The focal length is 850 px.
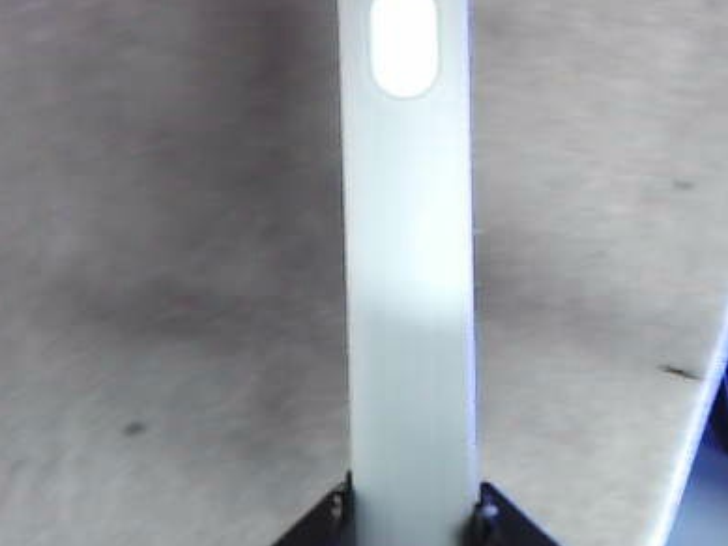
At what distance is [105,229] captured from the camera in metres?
0.262

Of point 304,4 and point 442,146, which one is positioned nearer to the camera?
point 442,146

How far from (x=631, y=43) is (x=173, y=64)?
12.8 centimetres

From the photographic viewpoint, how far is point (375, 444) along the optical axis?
118 mm

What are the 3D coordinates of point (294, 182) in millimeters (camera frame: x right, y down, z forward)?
(-19, -25, 243)

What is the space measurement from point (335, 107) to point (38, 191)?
9.8cm

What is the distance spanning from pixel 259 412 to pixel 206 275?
43 mm

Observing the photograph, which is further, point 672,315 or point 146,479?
point 146,479

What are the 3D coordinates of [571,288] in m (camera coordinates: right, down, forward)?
(0.054, 0.004, 0.219)

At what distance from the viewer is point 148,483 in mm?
260

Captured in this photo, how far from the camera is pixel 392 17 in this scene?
0.118 m

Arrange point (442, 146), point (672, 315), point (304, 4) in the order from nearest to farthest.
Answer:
point (442, 146) < point (672, 315) < point (304, 4)

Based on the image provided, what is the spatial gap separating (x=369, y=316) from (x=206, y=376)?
0.145 meters

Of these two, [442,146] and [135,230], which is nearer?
[442,146]

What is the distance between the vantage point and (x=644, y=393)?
0.214 m

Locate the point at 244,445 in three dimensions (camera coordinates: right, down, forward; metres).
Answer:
(-0.035, 0.051, 0.250)

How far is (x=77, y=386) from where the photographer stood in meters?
0.267

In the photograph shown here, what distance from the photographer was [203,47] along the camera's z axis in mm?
251

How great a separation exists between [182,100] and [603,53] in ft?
0.388

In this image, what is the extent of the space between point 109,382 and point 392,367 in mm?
168

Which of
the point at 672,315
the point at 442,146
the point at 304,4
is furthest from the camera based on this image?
the point at 304,4

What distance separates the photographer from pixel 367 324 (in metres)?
0.118

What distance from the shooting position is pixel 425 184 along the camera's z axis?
0.117m
